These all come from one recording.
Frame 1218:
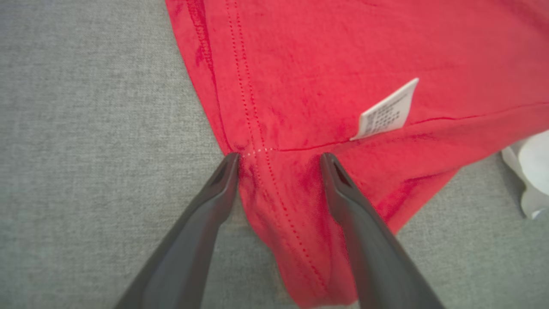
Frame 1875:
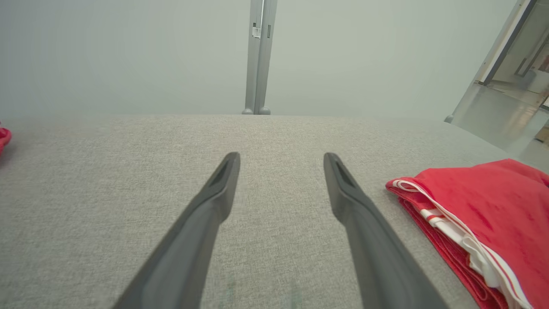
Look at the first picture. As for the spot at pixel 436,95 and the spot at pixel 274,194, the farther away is the spot at pixel 436,95.
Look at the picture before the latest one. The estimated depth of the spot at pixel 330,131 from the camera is 11.1 centimeters.
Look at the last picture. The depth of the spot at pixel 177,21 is 53.7 centimeters.
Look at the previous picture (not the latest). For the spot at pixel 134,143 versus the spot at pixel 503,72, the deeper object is the spot at pixel 503,72.
